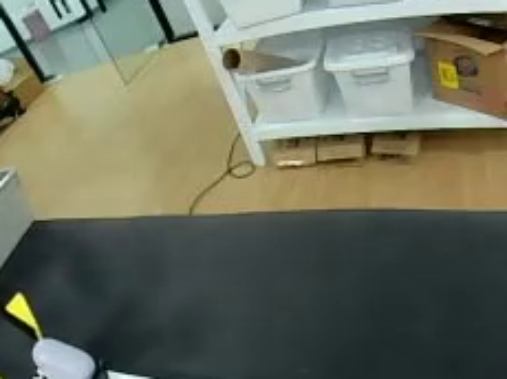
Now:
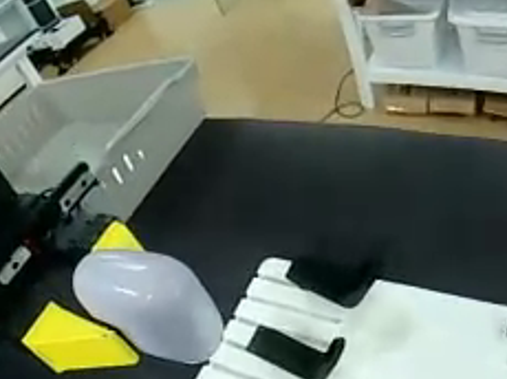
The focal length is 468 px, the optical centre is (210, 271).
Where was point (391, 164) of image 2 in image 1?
[164, 255]
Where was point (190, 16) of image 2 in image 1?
[96, 89]
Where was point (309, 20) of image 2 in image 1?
[203, 83]
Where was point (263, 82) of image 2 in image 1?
[160, 151]
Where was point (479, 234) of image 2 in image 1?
[226, 318]
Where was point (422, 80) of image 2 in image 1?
[307, 131]
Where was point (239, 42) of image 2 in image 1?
[139, 113]
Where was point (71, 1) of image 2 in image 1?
out of view
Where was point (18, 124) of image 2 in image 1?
out of view
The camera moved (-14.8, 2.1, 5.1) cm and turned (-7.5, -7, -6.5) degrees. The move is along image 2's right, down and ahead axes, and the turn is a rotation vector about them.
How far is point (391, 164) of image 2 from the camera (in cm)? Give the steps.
In image 1: (164, 255)
Lens distortion: too large to triangulate
Depth by eye ~ 39.3 cm
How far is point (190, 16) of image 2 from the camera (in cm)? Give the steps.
In image 1: (96, 89)
Lens distortion: too large to triangulate
Depth by eye ~ 316.5 cm
